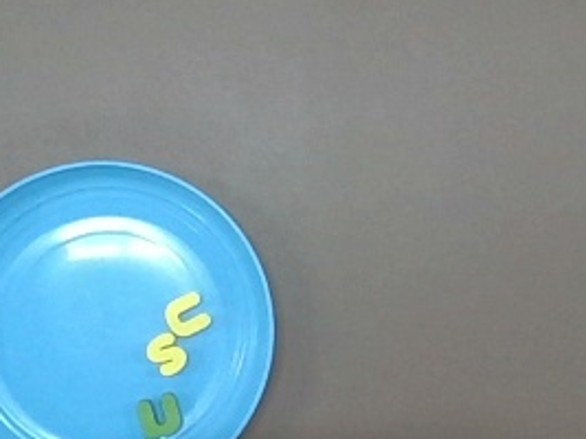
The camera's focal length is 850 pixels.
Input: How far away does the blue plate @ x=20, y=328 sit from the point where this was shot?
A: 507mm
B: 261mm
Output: A
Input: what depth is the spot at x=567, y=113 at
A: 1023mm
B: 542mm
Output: B
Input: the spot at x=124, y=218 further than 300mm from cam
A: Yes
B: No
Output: A
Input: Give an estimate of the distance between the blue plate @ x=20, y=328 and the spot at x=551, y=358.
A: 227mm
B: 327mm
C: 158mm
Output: B
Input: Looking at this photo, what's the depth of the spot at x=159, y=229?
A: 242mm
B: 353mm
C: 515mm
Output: C
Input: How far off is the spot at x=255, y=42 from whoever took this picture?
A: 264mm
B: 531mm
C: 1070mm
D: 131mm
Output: B
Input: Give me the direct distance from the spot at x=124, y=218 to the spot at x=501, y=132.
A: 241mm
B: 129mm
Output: A
